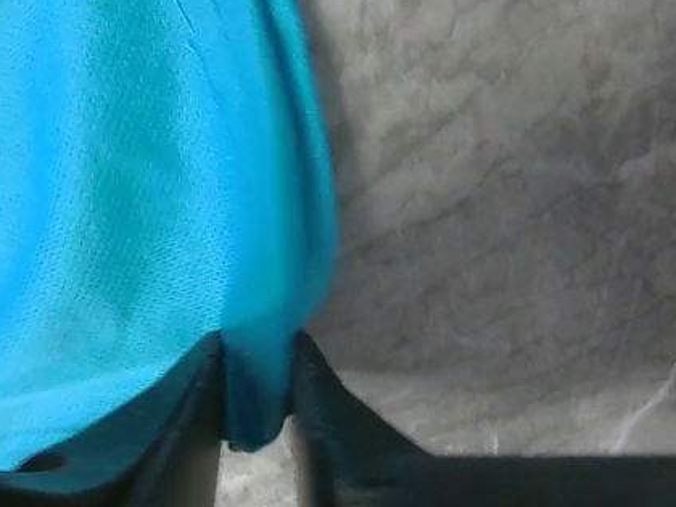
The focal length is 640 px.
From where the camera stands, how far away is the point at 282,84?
123 millimetres

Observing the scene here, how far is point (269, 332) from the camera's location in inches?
5.49

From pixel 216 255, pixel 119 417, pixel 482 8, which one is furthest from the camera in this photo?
pixel 216 255

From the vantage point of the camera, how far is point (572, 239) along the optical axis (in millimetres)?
134

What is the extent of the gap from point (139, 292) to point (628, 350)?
110 millimetres

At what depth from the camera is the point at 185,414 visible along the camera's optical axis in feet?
0.31

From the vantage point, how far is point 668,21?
117mm

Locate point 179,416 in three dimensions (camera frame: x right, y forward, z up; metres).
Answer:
(-0.024, 0.092, -0.024)

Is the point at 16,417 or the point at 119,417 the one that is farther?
the point at 16,417

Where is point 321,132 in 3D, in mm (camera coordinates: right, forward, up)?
(-4, 127, 24)

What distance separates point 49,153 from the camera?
0.439 ft

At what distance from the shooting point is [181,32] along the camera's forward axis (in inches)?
4.87

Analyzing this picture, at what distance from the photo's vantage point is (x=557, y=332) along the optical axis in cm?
14.1

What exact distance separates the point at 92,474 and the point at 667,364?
0.12m

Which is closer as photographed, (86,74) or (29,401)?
(86,74)

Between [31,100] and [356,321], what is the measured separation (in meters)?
0.09

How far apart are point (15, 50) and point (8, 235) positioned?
4.3cm

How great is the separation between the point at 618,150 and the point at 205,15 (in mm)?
84

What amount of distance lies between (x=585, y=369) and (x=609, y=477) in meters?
0.12

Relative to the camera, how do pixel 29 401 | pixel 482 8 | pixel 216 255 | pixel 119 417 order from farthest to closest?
pixel 29 401 → pixel 216 255 → pixel 482 8 → pixel 119 417

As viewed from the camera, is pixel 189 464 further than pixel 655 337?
No

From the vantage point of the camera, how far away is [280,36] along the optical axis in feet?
0.40

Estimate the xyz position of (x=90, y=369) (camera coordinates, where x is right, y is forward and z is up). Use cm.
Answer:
(-6.3, 15.5, -3.0)
